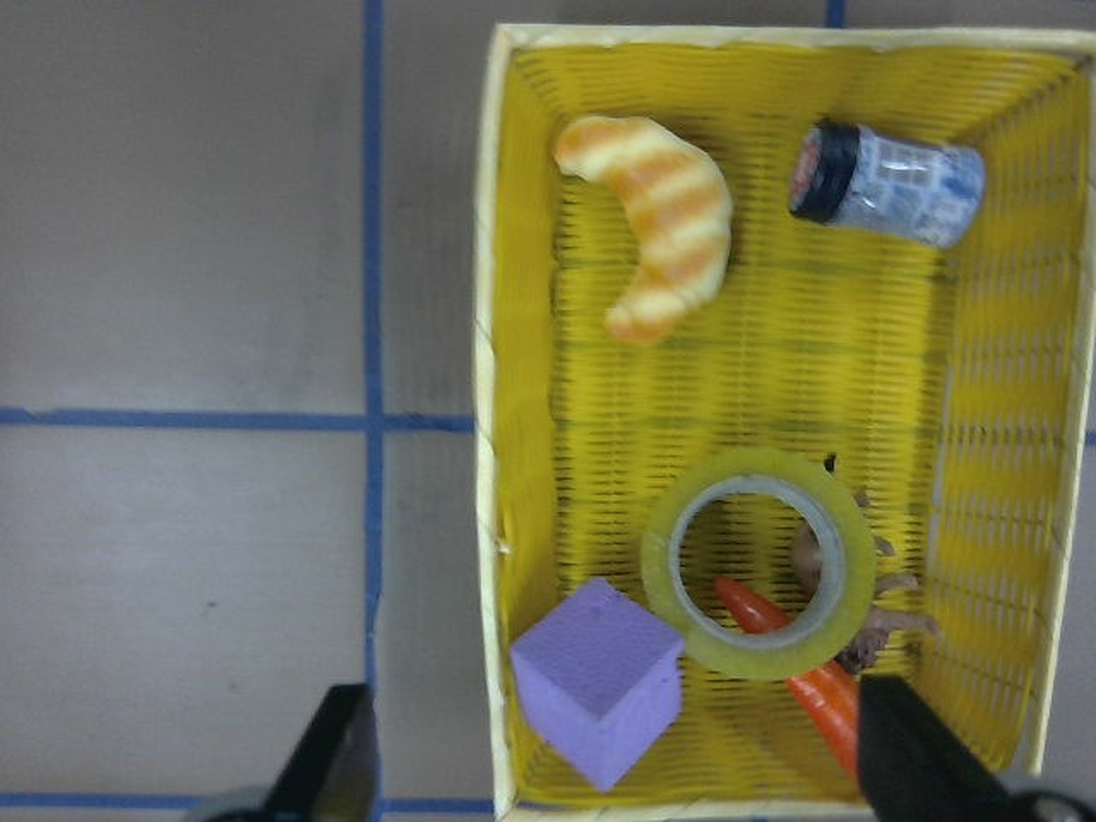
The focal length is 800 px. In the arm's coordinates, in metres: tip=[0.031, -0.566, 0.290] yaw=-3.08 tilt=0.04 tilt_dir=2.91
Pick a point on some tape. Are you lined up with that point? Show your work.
Tape: pixel (778, 655)
Where the gripper would land: (560, 461)
Error right in the picture ≈ 0.098 m
Error up in the picture ≈ -0.083 m
Picture right, in the arm's axes = (cos(yaw), sin(yaw)) = (cos(-3.08), sin(-3.08)) = (-0.998, -0.062)
Picture up, in the arm's axes = (-sin(yaw), cos(yaw)) = (0.062, -0.998)
Move = error right * picture right + error up * picture up = 0.098 * (-0.998, -0.062) + (-0.083) * (0.062, -0.998) = (-0.103, 0.077) m
Target = tip + move = (0.031, -0.566) + (-0.103, 0.077) = (-0.072, -0.489) m
Distance to move = sqrt((-0.103)^2 + 0.077^2) = 0.129 m
Lined up (within 0.02 m)? 0.129 >= 0.02, so no
